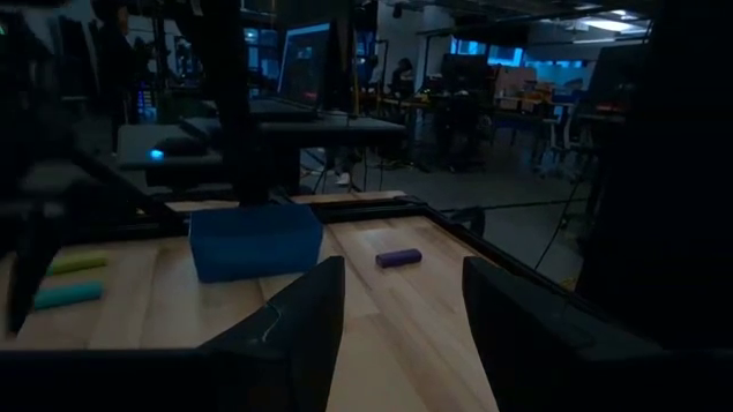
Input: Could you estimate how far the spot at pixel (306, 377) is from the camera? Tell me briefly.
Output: I'd estimate 0.2 feet.
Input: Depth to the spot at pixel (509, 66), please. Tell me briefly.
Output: 16.2 feet, roughly.
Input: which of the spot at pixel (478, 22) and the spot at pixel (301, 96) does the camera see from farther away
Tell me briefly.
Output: The spot at pixel (478, 22) sits farther back.
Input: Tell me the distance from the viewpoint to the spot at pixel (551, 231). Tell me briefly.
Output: About 10.2 feet.
